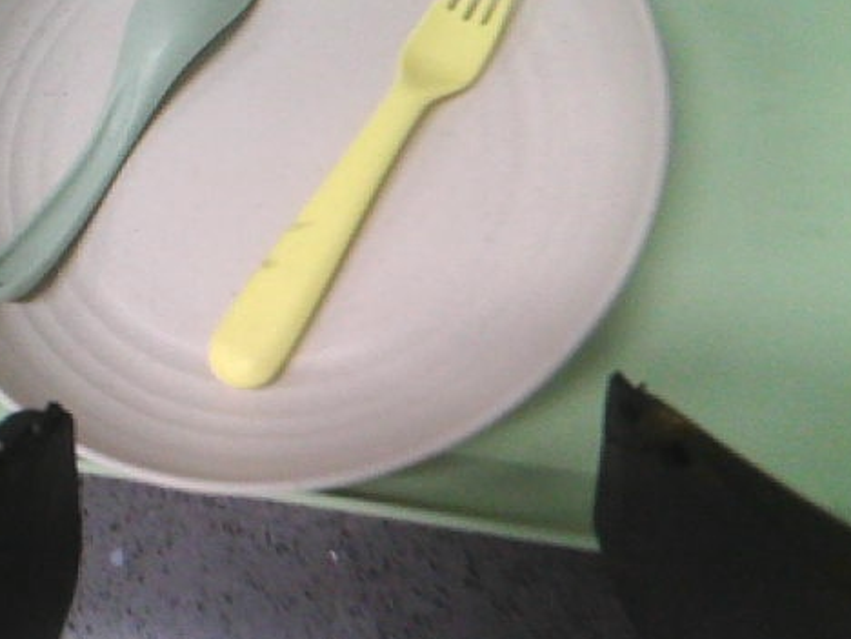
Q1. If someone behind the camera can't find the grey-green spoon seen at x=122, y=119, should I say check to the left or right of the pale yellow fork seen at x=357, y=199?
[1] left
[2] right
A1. [1]

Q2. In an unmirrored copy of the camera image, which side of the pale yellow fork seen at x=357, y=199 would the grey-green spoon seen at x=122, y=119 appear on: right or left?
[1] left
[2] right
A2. [1]

